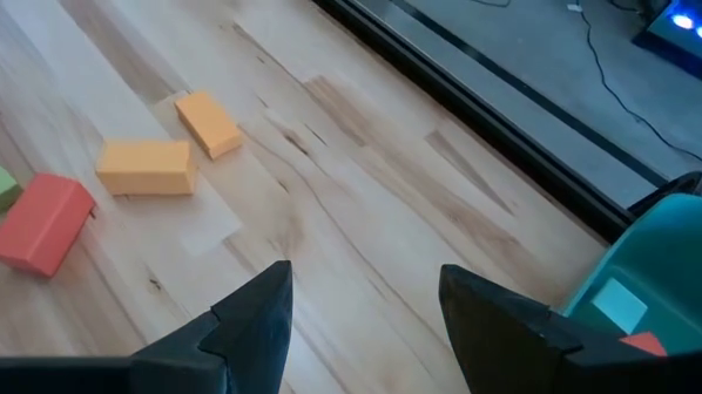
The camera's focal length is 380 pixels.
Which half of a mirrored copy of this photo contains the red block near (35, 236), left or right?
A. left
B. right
B
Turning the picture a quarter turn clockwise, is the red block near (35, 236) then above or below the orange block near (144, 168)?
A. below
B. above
B
